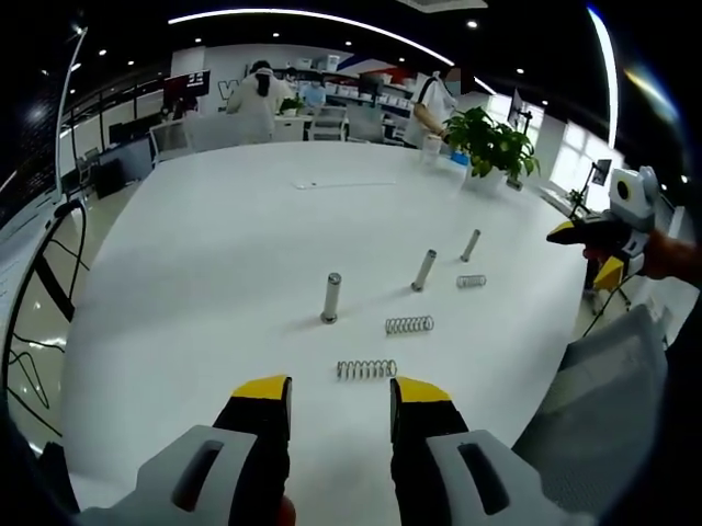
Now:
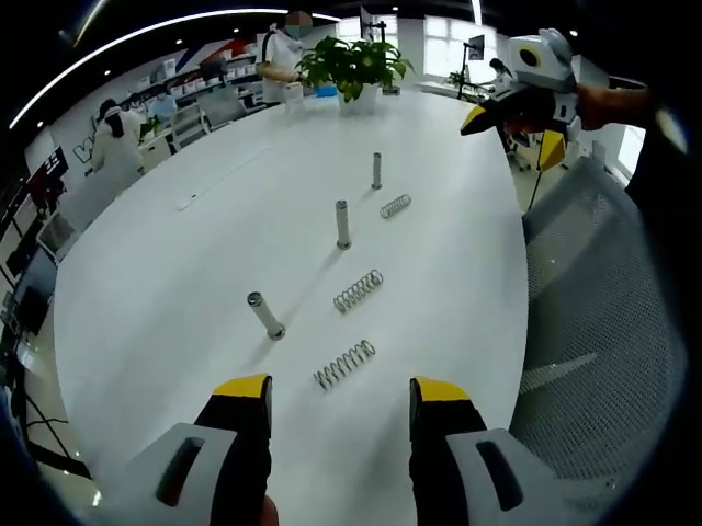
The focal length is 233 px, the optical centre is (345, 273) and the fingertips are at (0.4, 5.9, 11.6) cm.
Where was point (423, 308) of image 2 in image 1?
[451, 366]
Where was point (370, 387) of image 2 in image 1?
[381, 398]
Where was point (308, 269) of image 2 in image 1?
[379, 288]
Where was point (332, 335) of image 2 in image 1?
[370, 345]
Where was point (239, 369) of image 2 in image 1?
[281, 327]
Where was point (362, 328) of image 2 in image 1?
[396, 352]
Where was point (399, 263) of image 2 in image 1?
[452, 324]
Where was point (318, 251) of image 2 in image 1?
[392, 282]
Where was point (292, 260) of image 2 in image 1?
[370, 275]
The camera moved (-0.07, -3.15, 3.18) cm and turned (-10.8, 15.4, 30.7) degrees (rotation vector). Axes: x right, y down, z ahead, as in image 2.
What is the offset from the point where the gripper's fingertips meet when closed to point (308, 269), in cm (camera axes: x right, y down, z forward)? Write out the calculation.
Same point in image 1: (379, 288)
Lens distortion: small
Corrected for the turn = (379, 288) rotated by (10.8, -15.4, -30.7) degrees = (310, 243)
Parallax in y = 243 - 269 = -26 px
Pixels from centre = 243 - 273 = -30 px
Depth = (focal length × move down - pixels from centre × move ahead) / parallax = (233 × (-3.15) - (-30) × 3.18) / (-26) = (-733.95 - (-95.4)) / (-26) = -638.55 / (-26) = 24.6 cm
Right of the camera = (x - centre x) × depth / focal length = (308 - 345) × 24.6 / 233 = -3.9 cm
Down from the camera = (y - centre y) × depth / focal length = (269 - 273) × 24.6 / 233 = -0.4 cm
From the fingertips = (right, down, depth) - fingertips = (-3.9, -0.4, 24.6) - (0.4, 5.9, 11.6) = (-4.3, -6.3, 13.0) cm
Would closing now pinch that exact spot? no
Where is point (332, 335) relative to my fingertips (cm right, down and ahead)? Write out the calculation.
Same point in image 1: (370, 345)
Lens distortion: small
Corrected for the turn = (370, 345) rotated by (10.8, -15.4, -30.7) degrees = (331, 295)
Parallax in y = 295 - 335 = -40 px
Pixels from centre = 295 - 273 = 22 px
Depth = (focal length × move down - pixels from centre × move ahead) / parallax = (233 × (-3.15) - 22 × 3.18) / (-40) = (-733.95 - 69.96) / (-40) = -803.91 / (-40) = 20.1 cm
Right of the camera ≈ -1.1 cm
Down from the camera ≈ 5.6 cm
From the fingertips = (right, down, depth) - fingertips = (-1.1, 5.6, 20.1) - (0.4, 5.9, 11.6) = (-1.5, -0.3, 8.5) cm
Would closing now pinch that exact spot? no
